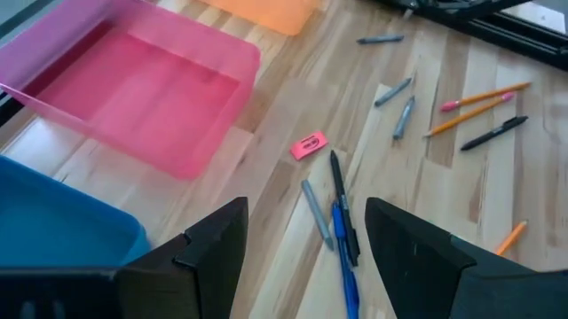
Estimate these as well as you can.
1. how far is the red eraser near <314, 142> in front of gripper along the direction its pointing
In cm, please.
Roughly 27.2 cm ahead of the tips.
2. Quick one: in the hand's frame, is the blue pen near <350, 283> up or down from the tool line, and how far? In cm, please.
Move 17.1 cm down.
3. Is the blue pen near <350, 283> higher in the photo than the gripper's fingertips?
No.
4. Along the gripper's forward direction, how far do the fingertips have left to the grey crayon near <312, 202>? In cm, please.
21.0 cm in the pointing direction.
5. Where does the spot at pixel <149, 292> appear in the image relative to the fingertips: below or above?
In the image, the spot at pixel <149, 292> is below the fingertips.
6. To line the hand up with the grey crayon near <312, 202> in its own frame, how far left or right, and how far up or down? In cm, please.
Shift 2.1 cm right and 10.7 cm down.
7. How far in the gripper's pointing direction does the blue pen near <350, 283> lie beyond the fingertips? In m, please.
Approximately 0.148 m.
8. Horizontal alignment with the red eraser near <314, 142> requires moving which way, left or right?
Right for the red eraser near <314, 142>.
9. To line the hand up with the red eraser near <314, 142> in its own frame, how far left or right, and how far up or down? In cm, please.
Shift 2.6 cm right and 5.0 cm down.
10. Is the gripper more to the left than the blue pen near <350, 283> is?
Yes.
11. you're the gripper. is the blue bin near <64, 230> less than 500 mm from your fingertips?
Yes.
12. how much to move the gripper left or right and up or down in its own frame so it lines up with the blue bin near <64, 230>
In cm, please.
It's 24.6 cm left and 11.6 cm down in the gripper's frame.
